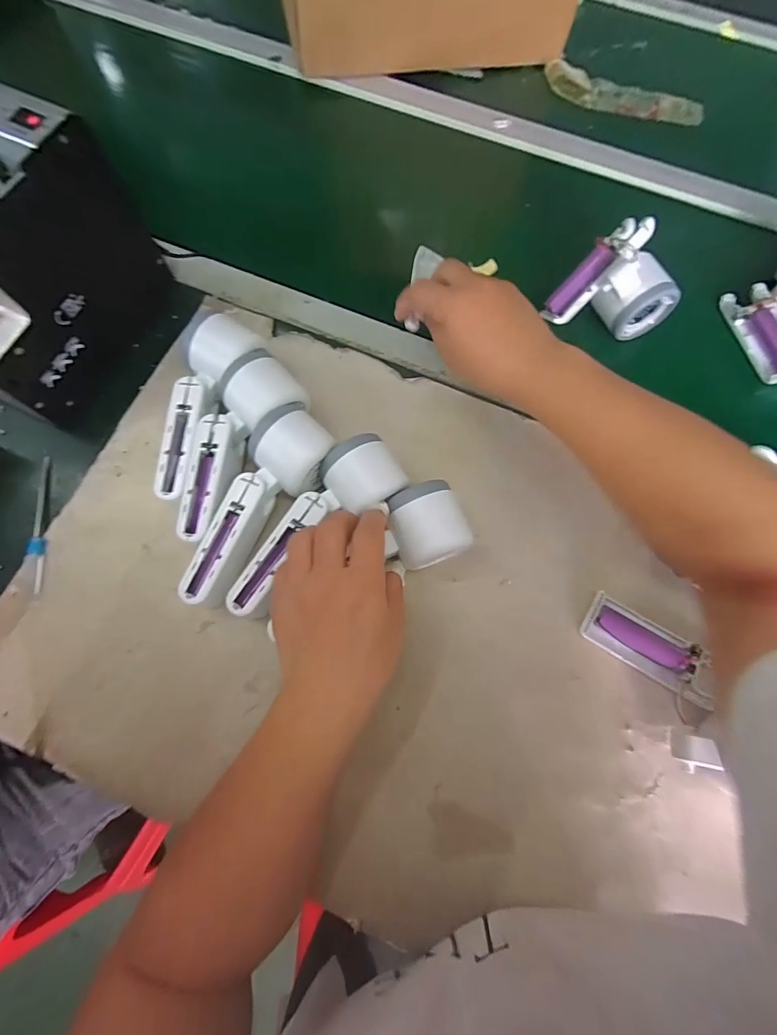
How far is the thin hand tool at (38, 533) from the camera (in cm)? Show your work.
Opposite edges: (47, 456), (31, 591)
Real size across the view ≈ 11.2 cm
Size in the image = √((47 − 31)² + (591 − 456)²) = 136 px
Focal length ≈ 420 px
Distance from the camera = focal length × real size ÷ size in the image = 420 × 11.2 ÷ 136 = 34.6 cm
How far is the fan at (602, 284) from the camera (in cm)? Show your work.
Opposite edges: (548, 323), (654, 217)
Real size across the view ≈ 13.8 cm
Size in the image = √((654 − 548)² + (323 − 217)²) = 150 px
Distance from the camera = focal length × real size ÷ size in the image = 420 × 13.8 ÷ 150 = 38.6 cm
